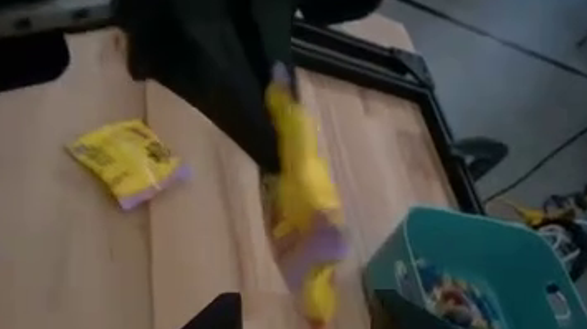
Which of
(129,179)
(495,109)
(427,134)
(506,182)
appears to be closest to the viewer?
(129,179)

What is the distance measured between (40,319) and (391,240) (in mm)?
292

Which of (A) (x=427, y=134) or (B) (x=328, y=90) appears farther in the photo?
(A) (x=427, y=134)

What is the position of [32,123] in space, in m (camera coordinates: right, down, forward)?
(-0.214, -0.034, 0.425)

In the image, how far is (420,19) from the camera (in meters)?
3.192

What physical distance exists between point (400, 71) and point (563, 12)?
4388 mm

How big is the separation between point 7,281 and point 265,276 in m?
0.204

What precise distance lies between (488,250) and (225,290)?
293mm

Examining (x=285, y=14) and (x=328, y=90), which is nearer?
(x=285, y=14)

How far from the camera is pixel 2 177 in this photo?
0.382 metres

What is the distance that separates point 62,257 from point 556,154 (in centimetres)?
303.3

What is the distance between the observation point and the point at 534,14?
419.7 centimetres

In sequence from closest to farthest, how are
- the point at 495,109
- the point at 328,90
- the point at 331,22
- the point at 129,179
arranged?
the point at 331,22, the point at 129,179, the point at 328,90, the point at 495,109

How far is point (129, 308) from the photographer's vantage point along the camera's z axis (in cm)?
37.1

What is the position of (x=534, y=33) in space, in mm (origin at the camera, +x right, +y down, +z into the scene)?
(1637, -881, 3950)

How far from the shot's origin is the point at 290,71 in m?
0.195

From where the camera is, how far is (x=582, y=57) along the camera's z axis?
4.134 meters

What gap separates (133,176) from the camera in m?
0.428

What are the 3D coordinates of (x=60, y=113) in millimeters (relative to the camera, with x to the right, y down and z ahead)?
(-199, -44, 446)

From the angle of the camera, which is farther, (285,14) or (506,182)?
(506,182)

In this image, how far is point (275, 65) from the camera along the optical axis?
193 millimetres

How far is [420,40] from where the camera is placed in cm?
302.5

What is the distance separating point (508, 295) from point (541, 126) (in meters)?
2.794
